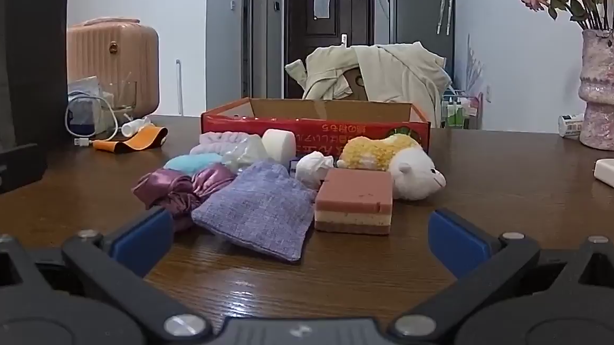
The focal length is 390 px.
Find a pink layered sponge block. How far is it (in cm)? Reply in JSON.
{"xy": [356, 202], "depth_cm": 34.0}
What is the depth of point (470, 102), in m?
2.162
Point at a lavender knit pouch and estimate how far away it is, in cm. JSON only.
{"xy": [256, 209], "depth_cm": 32.9}
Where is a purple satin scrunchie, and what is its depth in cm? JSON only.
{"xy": [174, 190], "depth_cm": 32.3}
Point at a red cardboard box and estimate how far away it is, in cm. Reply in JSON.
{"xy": [316, 125], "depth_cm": 53.4}
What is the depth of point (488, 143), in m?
0.700
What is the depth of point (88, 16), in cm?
325.4
